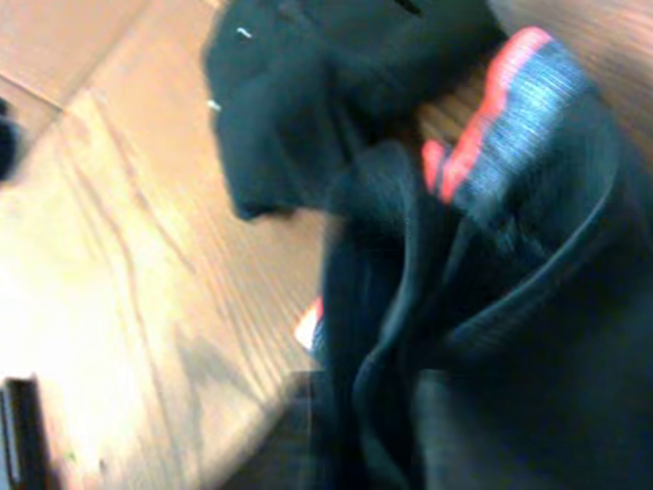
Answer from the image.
What is the lateral distance, with direction, from the gripper tips to the dark cloth near (562, 345)? Answer: 7.1 cm right
The dark cloth near (562, 345): how far in front of the fingers, along the direction the hand points? Answer: 5.7 cm
